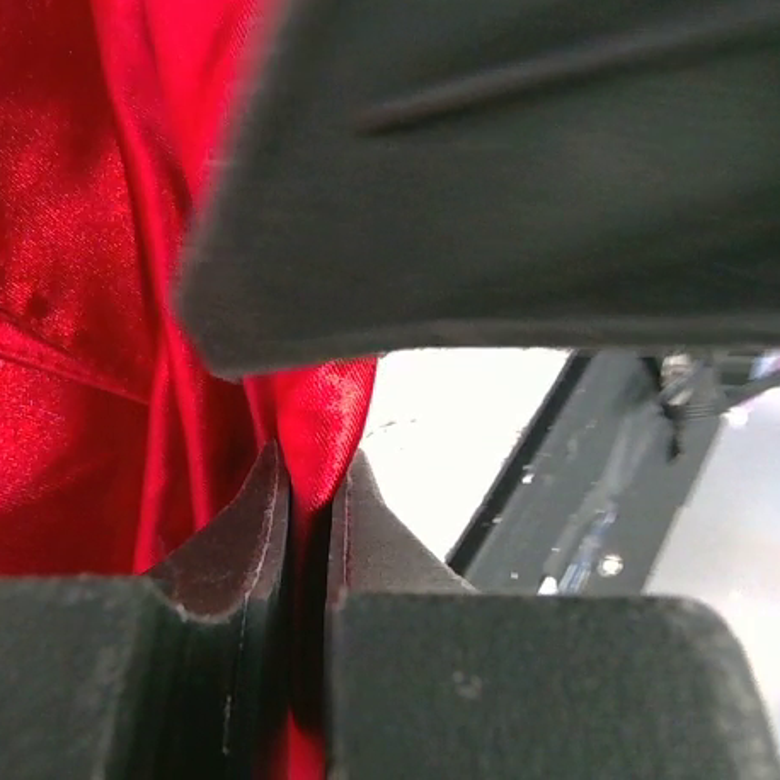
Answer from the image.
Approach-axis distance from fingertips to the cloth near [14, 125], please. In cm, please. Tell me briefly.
Approx. 3.5 centimeters.
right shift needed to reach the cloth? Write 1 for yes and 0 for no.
0
